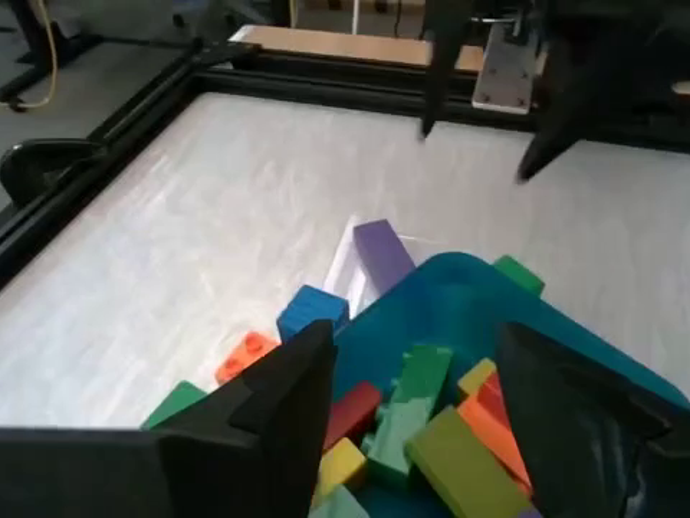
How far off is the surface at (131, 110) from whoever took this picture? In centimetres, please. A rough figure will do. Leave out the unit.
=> 43
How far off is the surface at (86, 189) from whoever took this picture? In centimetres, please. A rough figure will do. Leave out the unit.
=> 38
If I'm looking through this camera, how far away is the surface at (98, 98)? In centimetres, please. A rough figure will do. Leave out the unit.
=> 244
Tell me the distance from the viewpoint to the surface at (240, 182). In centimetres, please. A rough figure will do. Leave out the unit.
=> 39
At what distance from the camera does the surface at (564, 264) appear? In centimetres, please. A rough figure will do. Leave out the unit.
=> 31
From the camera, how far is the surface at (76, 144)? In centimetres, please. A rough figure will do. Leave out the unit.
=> 38
